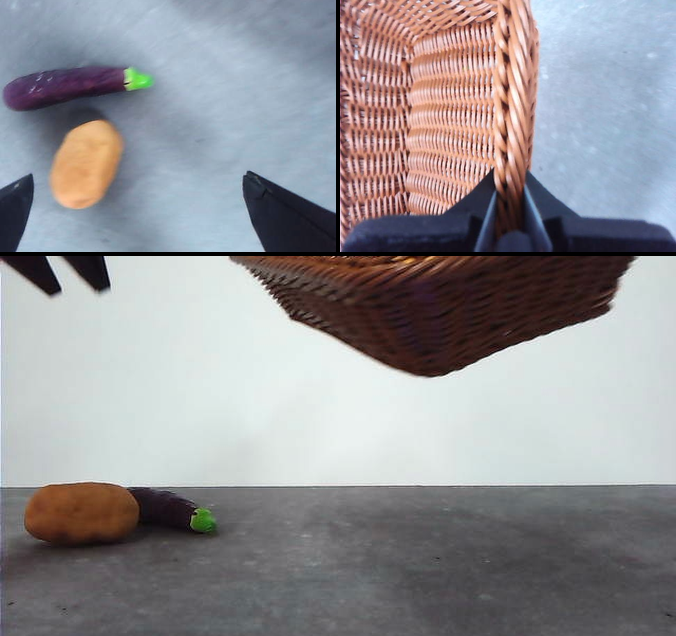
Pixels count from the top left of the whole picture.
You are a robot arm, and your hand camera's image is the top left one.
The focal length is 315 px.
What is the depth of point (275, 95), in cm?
34.6
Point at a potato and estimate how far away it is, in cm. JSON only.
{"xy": [86, 164], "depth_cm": 30.2}
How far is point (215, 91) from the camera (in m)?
0.359
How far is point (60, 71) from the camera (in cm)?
36.1
